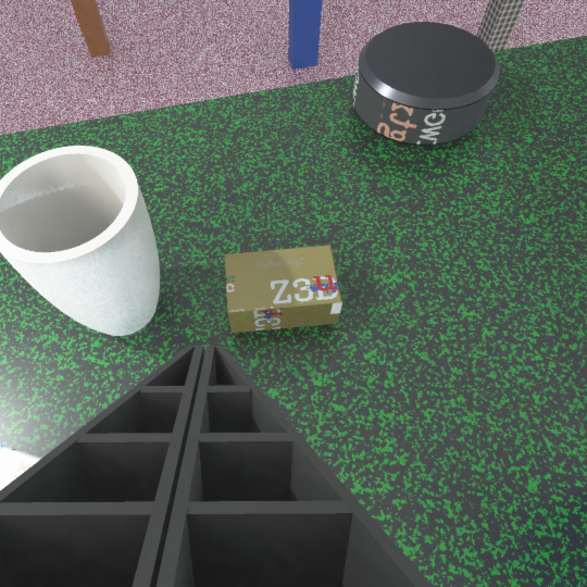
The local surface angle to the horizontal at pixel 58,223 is 86 deg.
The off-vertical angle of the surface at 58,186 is 1 deg.
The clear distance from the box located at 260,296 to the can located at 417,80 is 10.5 centimetres.
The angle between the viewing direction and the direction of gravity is 30 deg.
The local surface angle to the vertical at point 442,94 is 88 deg.
